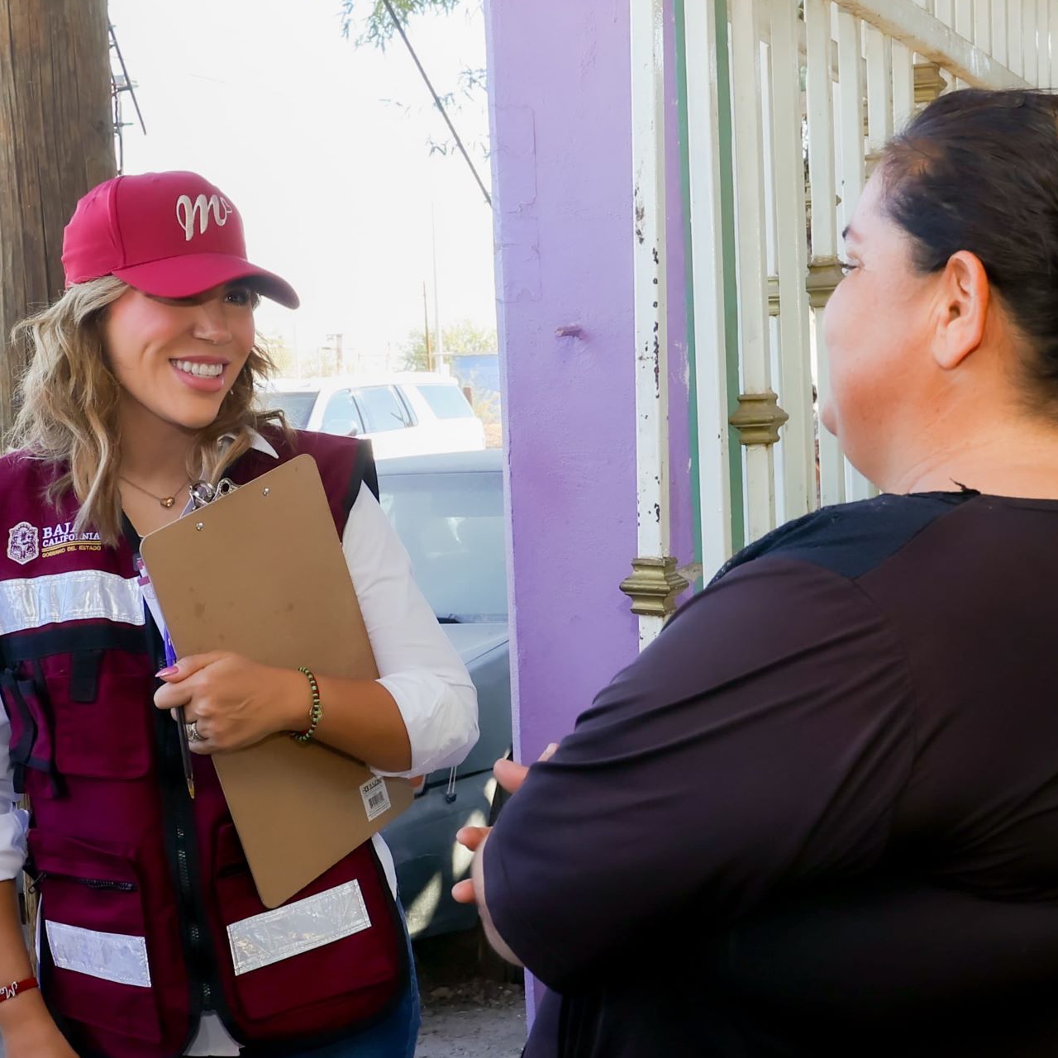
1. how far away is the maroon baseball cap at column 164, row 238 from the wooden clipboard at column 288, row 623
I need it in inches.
The distance is about 12.5 inches.
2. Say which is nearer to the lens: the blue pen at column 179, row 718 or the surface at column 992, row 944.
Pretty sure it's the surface at column 992, row 944.
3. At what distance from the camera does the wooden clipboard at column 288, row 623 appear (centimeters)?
The depth is 174.7 centimeters.
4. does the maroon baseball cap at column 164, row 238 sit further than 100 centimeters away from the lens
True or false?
true
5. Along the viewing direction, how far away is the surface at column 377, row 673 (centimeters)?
181.1 centimeters from the camera.
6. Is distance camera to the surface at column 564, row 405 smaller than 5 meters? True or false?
true
